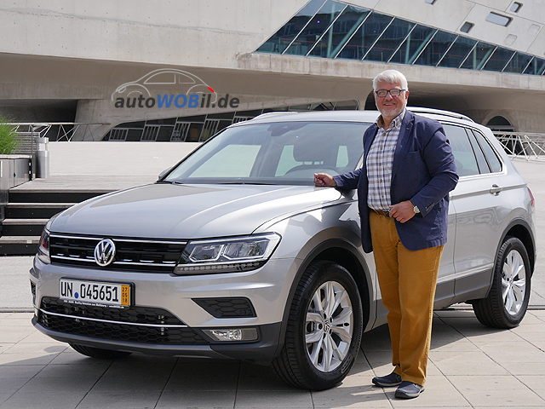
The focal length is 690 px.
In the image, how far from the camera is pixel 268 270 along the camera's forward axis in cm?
370

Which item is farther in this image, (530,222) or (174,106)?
(174,106)

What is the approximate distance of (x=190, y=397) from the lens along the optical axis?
411 cm

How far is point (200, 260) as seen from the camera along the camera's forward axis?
3.68m

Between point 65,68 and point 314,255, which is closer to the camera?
point 314,255

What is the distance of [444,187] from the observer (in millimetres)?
3965

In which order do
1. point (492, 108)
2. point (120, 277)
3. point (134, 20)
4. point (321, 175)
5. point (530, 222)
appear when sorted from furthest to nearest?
point (492, 108) > point (134, 20) > point (530, 222) > point (321, 175) > point (120, 277)

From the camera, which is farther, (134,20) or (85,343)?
(134,20)

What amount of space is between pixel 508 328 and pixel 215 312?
3270 millimetres

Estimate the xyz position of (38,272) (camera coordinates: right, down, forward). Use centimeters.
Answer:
(-140, 41, 412)

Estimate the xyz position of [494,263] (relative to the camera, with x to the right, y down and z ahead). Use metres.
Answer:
(1.80, 0.48, 5.57)

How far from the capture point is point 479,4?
130ft

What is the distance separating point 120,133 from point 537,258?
30.3 metres

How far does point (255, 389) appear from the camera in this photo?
13.9 feet

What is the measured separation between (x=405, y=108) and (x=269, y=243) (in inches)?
50.7

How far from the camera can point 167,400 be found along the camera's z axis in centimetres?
406

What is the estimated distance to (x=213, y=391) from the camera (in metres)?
4.21

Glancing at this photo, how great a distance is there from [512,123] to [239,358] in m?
45.9

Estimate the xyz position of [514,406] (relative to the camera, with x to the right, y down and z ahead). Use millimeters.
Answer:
(1392, 1157, 3939)

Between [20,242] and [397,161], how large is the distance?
23.0ft

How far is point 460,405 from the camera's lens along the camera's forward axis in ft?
13.0

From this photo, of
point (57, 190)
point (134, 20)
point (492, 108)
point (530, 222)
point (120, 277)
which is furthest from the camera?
point (492, 108)

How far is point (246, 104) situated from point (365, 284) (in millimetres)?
35288
